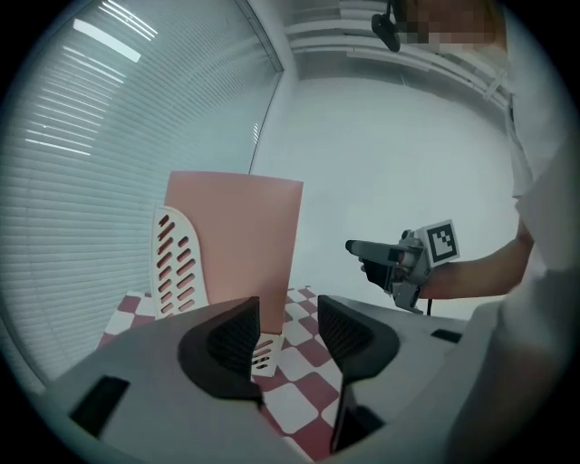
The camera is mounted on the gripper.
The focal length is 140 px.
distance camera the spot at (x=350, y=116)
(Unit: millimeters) about 836 mm
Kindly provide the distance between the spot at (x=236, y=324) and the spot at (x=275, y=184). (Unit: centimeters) about 17.7 cm
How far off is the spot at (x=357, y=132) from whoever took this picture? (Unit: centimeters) about 81.7 cm
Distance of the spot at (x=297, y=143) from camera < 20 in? no
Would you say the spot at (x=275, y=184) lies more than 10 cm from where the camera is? yes
